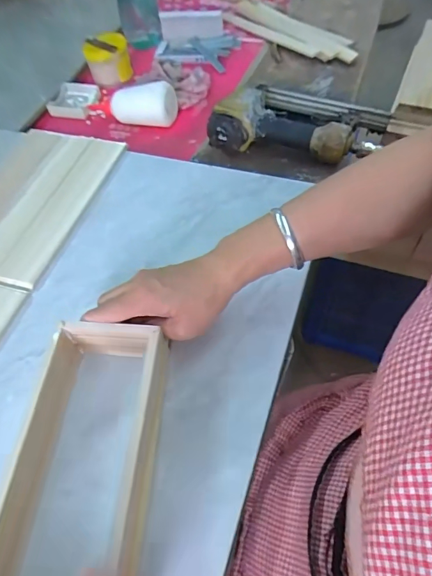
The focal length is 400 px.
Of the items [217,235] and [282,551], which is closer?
[282,551]

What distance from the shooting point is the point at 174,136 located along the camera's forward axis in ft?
2.11

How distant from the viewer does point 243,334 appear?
1.368 ft

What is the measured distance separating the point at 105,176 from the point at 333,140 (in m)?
0.32

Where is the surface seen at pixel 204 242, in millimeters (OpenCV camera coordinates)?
(-15, -58, 501)

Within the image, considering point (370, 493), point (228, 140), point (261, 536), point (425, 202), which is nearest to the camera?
point (370, 493)

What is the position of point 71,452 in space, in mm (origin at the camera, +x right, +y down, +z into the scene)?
(-133, 151, 366)

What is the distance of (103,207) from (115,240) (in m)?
0.07

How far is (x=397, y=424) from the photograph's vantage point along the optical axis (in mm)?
175

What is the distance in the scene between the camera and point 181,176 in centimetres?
56.3

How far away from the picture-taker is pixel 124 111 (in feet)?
2.09

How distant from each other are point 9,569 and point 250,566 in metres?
0.20

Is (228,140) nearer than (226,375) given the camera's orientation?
No

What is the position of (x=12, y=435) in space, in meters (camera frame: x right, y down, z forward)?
(-0.193, 0.140, 0.378)

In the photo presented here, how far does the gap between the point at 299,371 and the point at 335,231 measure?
0.81 meters

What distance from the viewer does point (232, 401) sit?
38.3 cm

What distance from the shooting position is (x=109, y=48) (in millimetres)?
706

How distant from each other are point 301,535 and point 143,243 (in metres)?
0.35

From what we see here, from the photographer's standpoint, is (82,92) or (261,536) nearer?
(261,536)

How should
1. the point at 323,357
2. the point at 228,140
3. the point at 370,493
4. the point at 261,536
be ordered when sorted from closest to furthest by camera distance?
the point at 370,493 → the point at 261,536 → the point at 228,140 → the point at 323,357

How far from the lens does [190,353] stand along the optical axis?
1.325ft

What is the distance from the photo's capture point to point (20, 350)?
16.86 inches

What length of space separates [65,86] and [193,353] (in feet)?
1.98
